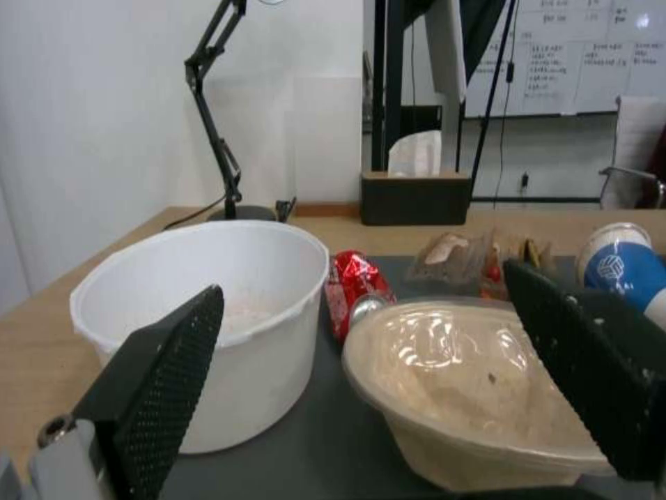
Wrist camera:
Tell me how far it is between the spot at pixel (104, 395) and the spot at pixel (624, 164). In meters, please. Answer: 2.429 meters
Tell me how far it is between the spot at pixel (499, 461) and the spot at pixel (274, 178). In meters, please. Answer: 0.721 meters
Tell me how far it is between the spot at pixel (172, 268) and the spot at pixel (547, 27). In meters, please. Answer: 2.799 meters
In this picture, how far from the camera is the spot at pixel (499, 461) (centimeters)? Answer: 19.2 centimeters
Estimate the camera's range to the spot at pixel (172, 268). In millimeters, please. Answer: 400 millimeters
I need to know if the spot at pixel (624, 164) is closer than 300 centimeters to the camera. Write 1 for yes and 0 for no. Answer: 1
